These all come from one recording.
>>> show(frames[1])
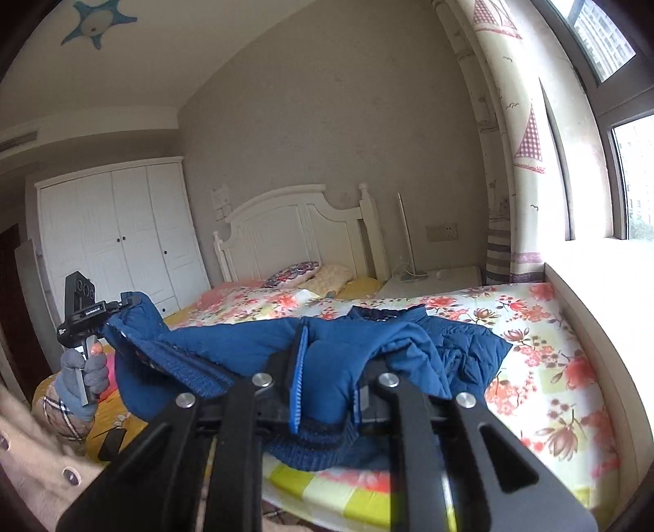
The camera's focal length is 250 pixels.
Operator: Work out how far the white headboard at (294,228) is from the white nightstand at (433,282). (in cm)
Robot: Just about 98 centimetres.
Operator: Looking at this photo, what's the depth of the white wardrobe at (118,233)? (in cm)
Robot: Estimated at 173 centimetres.
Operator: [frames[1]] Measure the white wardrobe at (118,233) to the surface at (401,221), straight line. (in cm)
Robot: It comes to 239 centimetres.
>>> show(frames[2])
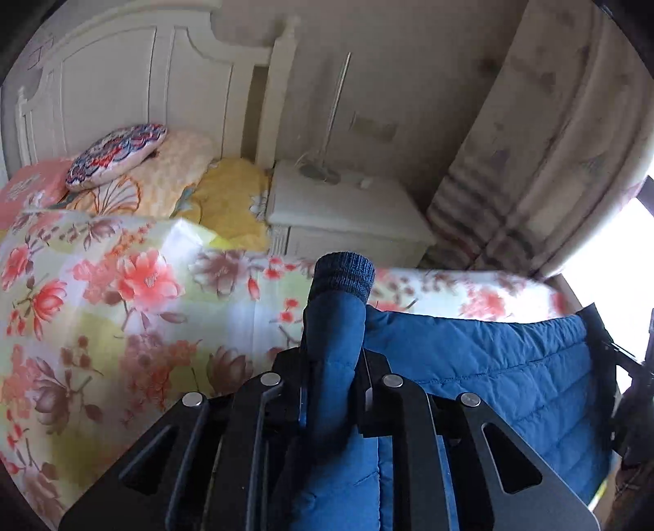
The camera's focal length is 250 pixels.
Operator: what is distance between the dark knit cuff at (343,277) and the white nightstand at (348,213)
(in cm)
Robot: I get 64 centimetres.
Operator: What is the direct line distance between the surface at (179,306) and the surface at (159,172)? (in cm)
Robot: Somewhere around 51 centimetres.
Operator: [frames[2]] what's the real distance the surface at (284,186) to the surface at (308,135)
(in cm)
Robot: Roughly 25 centimetres.
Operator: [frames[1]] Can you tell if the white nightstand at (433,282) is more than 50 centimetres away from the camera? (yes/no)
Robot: Yes
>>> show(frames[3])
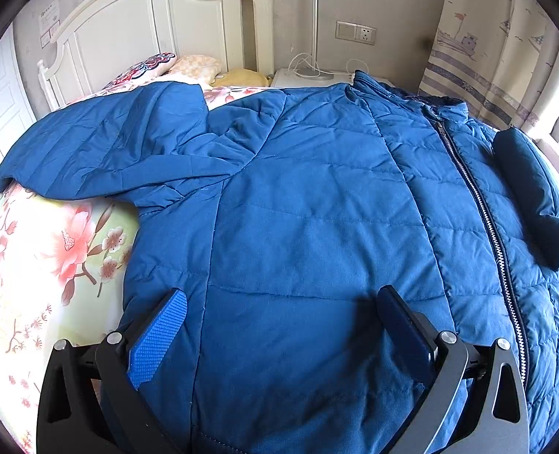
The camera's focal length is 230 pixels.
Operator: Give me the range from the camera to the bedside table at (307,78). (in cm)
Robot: Close to 72 centimetres.
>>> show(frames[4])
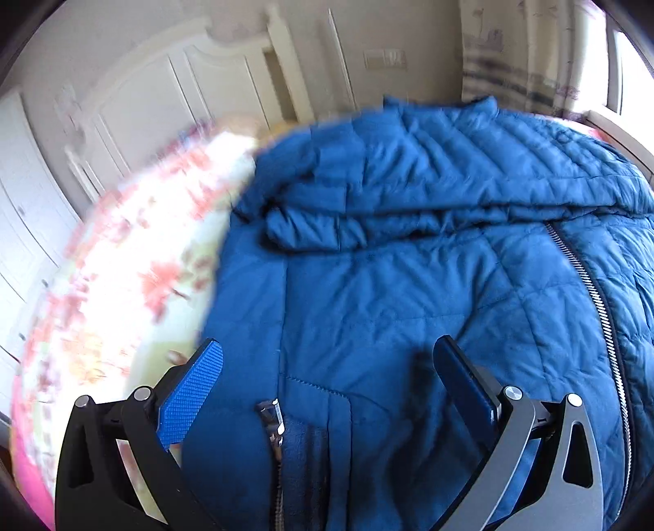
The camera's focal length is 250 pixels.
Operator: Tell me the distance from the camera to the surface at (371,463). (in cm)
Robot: It's 8 centimetres away.
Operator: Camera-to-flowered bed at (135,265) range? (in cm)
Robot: Close to 21 centimetres.
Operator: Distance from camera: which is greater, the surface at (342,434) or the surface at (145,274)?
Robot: I'd go with the surface at (145,274).
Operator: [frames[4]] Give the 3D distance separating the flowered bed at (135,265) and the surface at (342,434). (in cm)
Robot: approx 26 centimetres
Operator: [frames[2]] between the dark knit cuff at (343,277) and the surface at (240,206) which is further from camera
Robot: It would be the surface at (240,206).
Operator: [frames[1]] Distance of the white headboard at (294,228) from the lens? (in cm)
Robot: The camera is 171 centimetres from the white headboard at (294,228).
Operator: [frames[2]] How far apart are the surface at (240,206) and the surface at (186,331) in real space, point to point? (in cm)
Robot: Estimated: 48 centimetres.
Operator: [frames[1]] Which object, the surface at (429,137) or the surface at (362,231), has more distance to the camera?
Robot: The surface at (362,231) is further.
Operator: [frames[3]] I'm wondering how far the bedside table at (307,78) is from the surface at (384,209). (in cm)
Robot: They're about 80 centimetres apart.
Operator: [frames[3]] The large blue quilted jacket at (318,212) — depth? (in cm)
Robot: The depth is 14 centimetres.
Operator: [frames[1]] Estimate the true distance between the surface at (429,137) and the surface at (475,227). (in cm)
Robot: That's roughly 54 centimetres.
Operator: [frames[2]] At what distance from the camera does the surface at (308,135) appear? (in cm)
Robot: It's 83 centimetres away.
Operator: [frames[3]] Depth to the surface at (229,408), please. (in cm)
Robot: Roughly 7 centimetres from the viewpoint.
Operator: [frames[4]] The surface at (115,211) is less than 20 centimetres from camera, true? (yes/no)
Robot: No
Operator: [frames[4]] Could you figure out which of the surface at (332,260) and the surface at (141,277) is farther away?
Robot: That's the surface at (141,277).
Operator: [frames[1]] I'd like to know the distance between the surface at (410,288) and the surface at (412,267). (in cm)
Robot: ~22 centimetres
